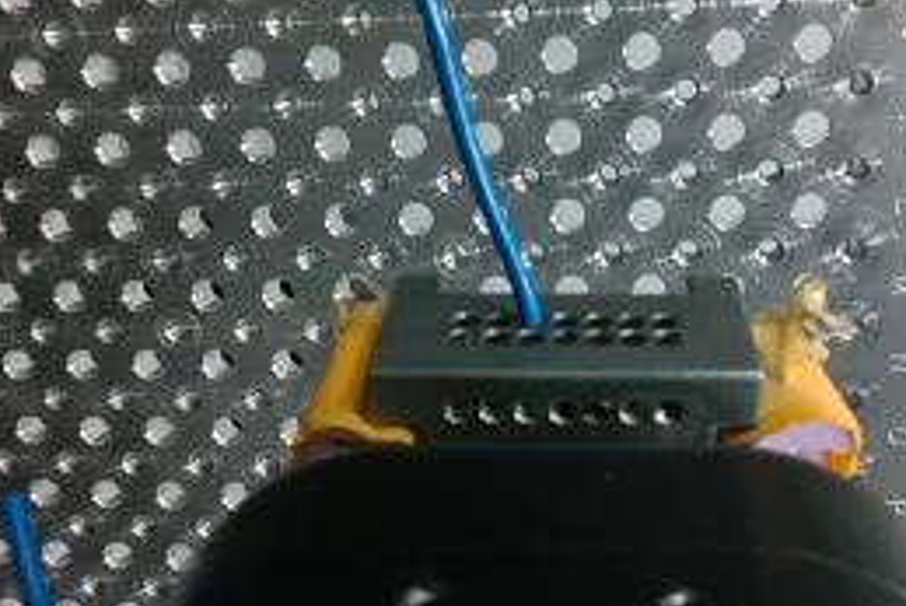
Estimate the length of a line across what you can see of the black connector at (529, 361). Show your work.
Physical span ≈ 4.6 cm
Opposite edges: (372, 359), (760, 364)
Span in pixels = √((760 - 372)² + (364 - 359)²) = 388 px
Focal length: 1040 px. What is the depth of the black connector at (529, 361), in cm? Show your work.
Depth = focal length × physical span / span in pixels = 1040 × 4.6 / 388 = 12.3 cm
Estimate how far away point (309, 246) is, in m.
0.280
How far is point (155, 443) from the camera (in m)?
0.302
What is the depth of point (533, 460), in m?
0.086
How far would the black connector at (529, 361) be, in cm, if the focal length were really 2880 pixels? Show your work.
Depth = focal length × physical span / span in pixels = 2880 × 4.6 / 388 = 34.1 cm
